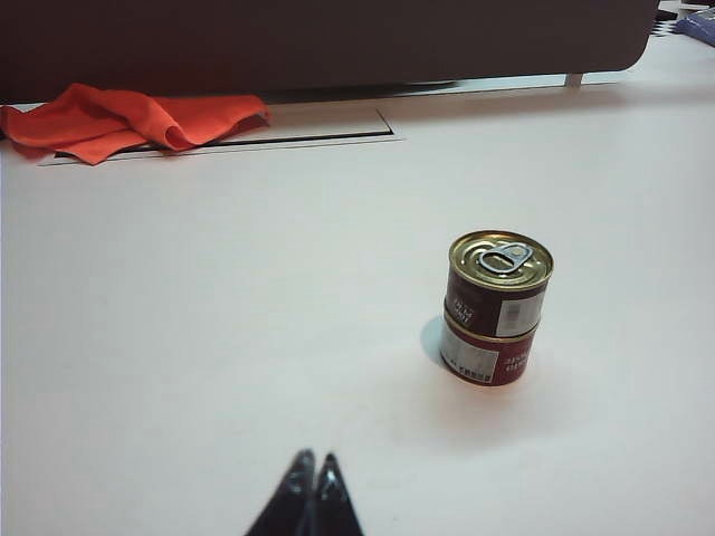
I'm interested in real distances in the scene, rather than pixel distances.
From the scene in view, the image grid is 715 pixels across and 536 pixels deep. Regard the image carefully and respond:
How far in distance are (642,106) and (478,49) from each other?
9.31 inches

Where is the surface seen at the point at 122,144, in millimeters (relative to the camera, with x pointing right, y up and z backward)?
(-269, 137, -561)

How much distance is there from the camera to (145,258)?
15.61 inches

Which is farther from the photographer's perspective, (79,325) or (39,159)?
(39,159)

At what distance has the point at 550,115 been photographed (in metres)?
0.663

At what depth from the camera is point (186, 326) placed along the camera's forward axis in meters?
0.334

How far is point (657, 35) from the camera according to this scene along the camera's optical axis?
1062mm

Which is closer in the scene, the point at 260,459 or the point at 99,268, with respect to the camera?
the point at 260,459

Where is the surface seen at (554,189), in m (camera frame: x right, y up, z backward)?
(0.183, 0.078, -0.495)

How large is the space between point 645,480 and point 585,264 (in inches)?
7.29

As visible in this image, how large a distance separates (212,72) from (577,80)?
52.7cm

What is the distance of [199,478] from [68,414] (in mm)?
89

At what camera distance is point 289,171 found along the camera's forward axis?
52.6cm

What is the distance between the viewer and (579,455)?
258 millimetres

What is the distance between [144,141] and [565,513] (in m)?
0.541

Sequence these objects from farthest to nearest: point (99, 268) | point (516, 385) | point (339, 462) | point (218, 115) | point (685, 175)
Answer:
1. point (218, 115)
2. point (685, 175)
3. point (99, 268)
4. point (516, 385)
5. point (339, 462)

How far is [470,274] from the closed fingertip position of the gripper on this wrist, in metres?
0.183

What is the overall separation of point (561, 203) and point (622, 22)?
0.415m

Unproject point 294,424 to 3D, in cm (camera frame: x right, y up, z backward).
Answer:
(-3.9, -8.3, -27.1)

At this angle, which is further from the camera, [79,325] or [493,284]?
[79,325]

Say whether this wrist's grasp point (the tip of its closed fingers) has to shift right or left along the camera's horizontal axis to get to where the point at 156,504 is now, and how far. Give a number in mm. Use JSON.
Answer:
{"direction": "left", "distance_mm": 88}

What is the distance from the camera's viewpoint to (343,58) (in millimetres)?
669

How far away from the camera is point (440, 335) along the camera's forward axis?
32.8cm

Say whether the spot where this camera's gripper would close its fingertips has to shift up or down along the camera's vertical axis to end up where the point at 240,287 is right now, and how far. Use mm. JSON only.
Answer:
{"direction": "up", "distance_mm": 25}

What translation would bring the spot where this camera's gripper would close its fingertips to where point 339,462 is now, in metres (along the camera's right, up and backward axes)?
(-0.005, -0.059, -0.159)

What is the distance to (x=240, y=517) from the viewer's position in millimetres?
231

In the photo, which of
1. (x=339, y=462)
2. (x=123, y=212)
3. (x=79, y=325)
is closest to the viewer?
(x=339, y=462)
